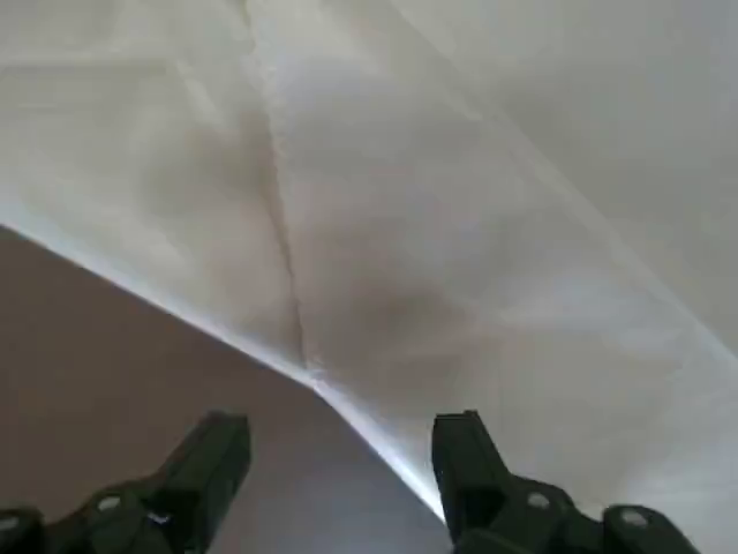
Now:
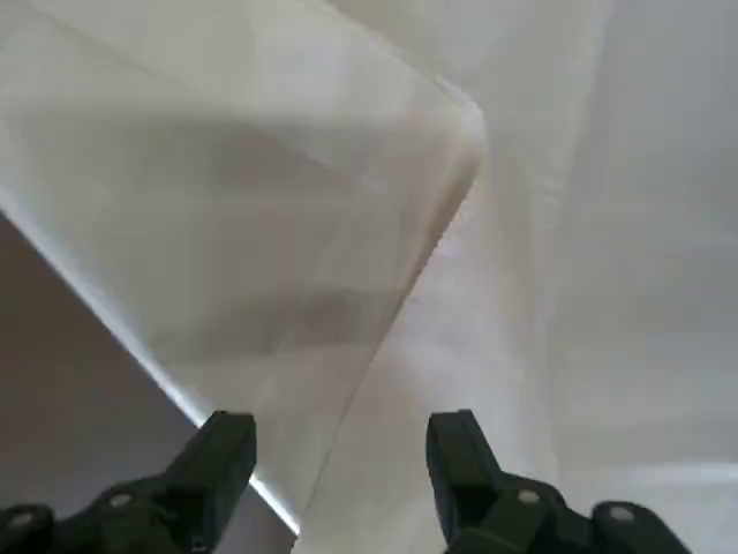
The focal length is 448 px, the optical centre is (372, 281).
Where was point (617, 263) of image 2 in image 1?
out of view
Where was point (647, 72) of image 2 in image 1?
out of view
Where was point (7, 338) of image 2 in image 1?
[112, 304]
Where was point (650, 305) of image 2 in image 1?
out of view
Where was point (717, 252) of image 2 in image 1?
out of view
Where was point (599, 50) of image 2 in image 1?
out of view
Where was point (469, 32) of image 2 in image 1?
out of view
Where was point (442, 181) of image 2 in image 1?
out of view
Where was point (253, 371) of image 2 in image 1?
[387, 258]
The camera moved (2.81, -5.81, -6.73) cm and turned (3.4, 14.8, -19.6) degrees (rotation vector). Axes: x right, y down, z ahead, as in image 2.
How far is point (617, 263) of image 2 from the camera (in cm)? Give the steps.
In image 1: out of view, so can't triangulate
Estimated depth ~ 28.7 cm
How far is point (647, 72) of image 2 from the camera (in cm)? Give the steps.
In image 1: out of view, so can't triangulate
Estimated depth ~ 24.4 cm
